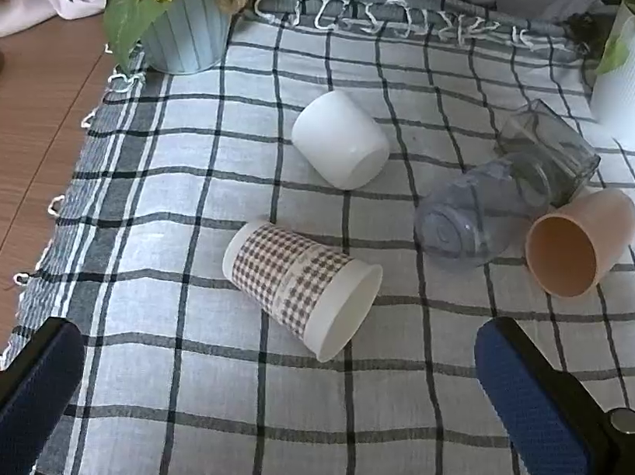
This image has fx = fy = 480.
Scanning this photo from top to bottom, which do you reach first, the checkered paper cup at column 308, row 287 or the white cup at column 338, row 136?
The white cup
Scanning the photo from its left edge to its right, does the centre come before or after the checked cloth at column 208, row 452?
After
